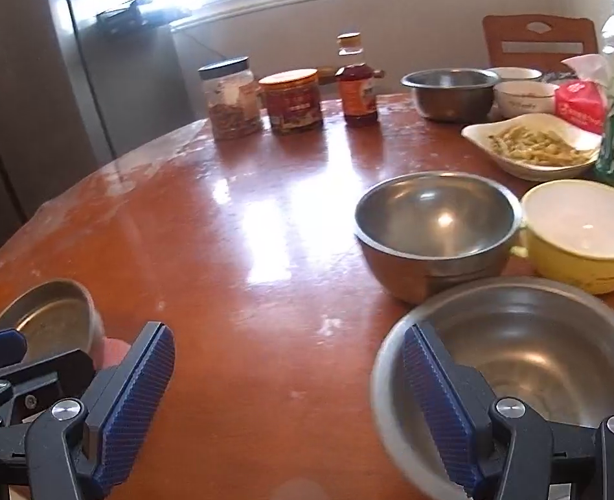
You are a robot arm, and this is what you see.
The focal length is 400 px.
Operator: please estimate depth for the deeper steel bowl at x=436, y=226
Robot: 291 mm
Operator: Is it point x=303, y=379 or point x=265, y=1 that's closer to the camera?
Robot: point x=303, y=379
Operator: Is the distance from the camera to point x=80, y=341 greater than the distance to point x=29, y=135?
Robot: no
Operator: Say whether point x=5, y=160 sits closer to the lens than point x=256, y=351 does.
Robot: no
